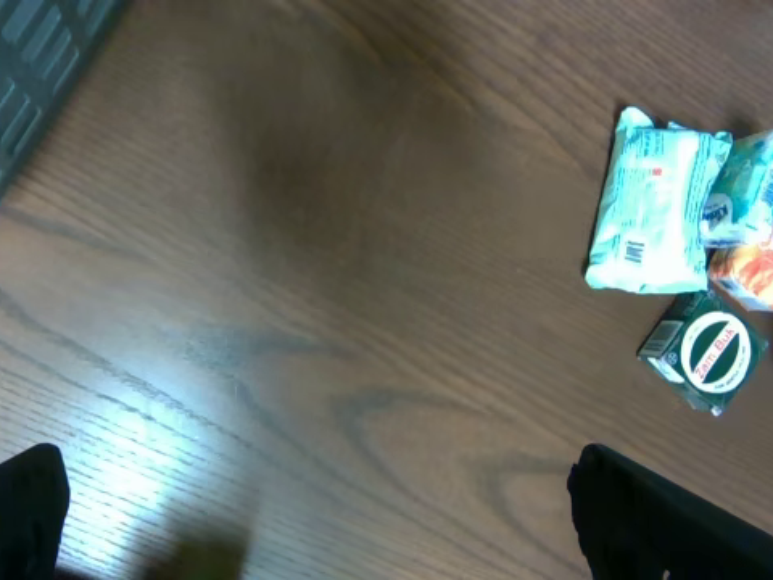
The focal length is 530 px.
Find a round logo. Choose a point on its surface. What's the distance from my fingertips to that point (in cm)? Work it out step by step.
Where the fingertips would meet: at (310, 476), depth ≈ 9.5 cm
Round logo: at (717, 340), depth ≈ 35.7 cm
Ahead = object depth − fingertip depth = 35.7 − 9.5 = 26.2 cm
Right of the fingertips ≈ 27.8 cm
Down from the fingertips ≈ 0.0 cm
Distance = √(ahead² + right² + down²) = √(26.2² + 27.8² + 0.0²) = 38.2 cm
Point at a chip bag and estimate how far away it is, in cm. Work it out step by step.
Location: (649, 260)
Opposite edges: (643, 292), (676, 126)
Size in pixels = √((676 − 643)² + (292 − 126)²) = 169 px
True size ≈ 11.1 cm
Distance from the camera = focal length × true size / size in pixels = 530 × 11.1 / 169 = 34.8 cm
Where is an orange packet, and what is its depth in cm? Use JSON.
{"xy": [756, 271], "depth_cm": 35.4}
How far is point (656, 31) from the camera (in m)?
0.37
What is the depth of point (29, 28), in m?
0.22
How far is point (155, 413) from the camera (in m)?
0.33
